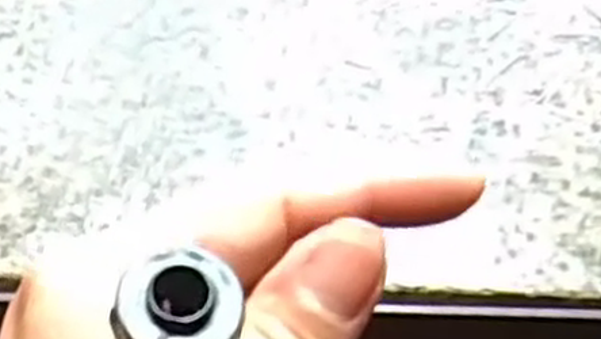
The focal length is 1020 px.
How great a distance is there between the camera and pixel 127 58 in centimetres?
41.0

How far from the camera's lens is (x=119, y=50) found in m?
0.41

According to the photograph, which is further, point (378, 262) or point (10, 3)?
point (10, 3)

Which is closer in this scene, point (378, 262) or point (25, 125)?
point (378, 262)

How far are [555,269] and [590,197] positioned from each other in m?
0.03

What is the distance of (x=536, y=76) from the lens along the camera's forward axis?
1.343 ft

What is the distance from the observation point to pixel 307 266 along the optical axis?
0.568 feet

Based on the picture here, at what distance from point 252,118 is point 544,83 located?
114 mm

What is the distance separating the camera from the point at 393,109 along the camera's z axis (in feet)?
1.32

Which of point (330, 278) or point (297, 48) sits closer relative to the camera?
point (330, 278)

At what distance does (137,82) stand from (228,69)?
3.7cm

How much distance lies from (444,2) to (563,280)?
126 millimetres

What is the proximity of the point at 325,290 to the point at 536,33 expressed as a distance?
0.28 m

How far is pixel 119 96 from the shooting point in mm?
401

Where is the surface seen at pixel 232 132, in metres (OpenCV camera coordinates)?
(-0.026, -0.014, 0.394)

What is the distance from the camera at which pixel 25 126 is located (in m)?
0.39

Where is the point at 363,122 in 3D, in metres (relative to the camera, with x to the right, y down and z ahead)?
(0.024, -0.018, 0.399)

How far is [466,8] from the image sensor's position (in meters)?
0.43

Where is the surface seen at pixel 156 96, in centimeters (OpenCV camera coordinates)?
(-5.7, -2.9, 40.2)

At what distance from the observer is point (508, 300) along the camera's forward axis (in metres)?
0.37

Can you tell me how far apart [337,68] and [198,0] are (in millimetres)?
67
